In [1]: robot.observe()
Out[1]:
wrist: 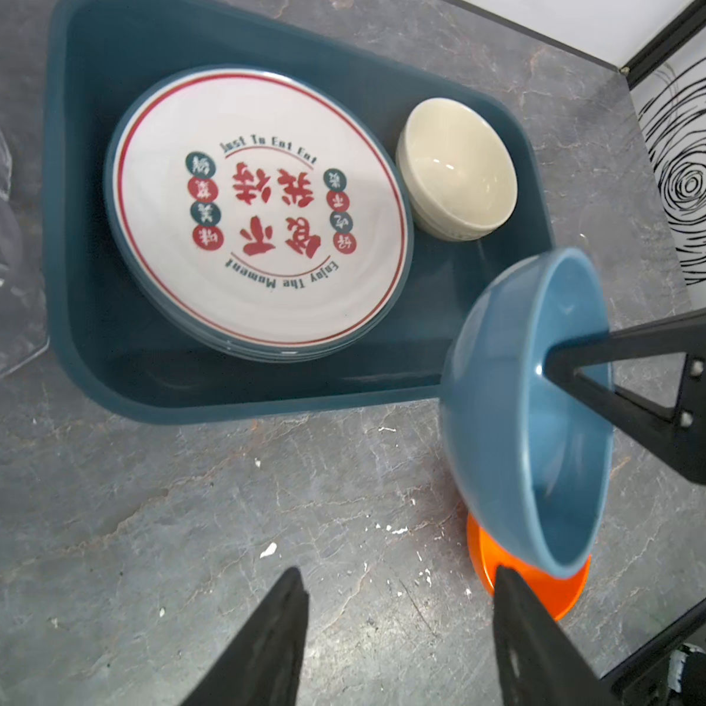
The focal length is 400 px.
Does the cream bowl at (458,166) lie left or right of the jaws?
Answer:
right
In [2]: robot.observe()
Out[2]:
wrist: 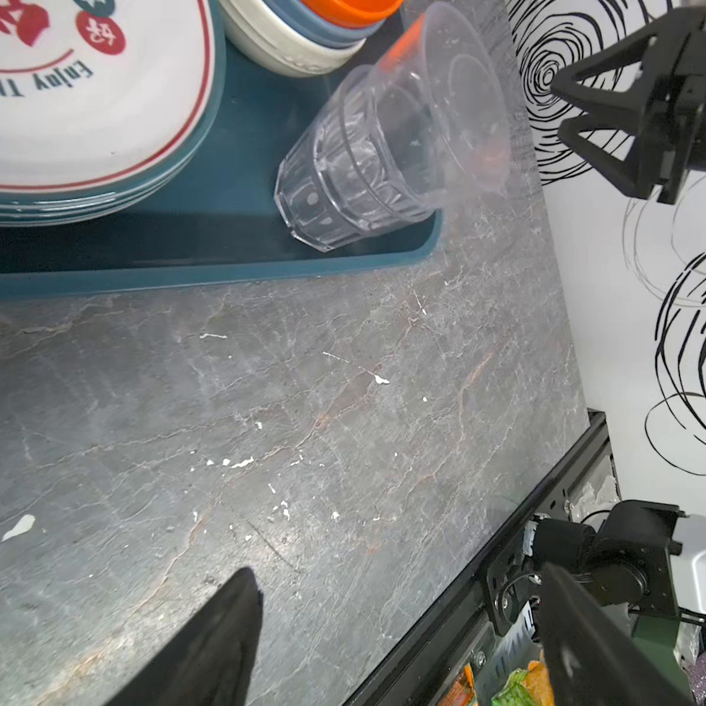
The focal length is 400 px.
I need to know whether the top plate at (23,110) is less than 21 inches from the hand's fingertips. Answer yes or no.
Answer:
yes
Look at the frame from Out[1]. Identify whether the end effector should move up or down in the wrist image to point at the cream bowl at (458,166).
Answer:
up
